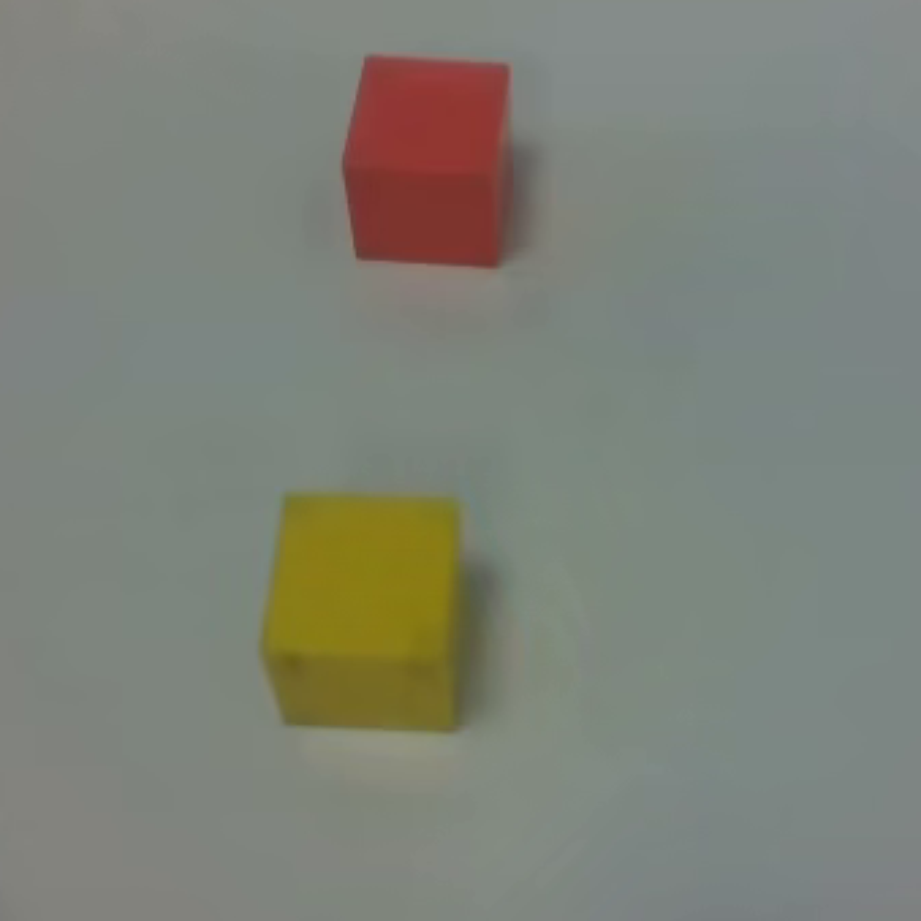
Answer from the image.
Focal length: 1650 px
how far is the yellow cube at <365, 577> off the gripper centerline, left or right, in cm? A rough figure will do. Use signs: + is right. -2
Follow the gripper's pointing line: does it get within 1.5 cm of the red block at <425, 156>? True or false? False.
The yellow cube at <365, 577> — depth, in cm? A rough figure will do. 37
If the end effector travels 76 cm straight along where it's pointed, does it stop short of the red block at <425, 156>? True or false? False.
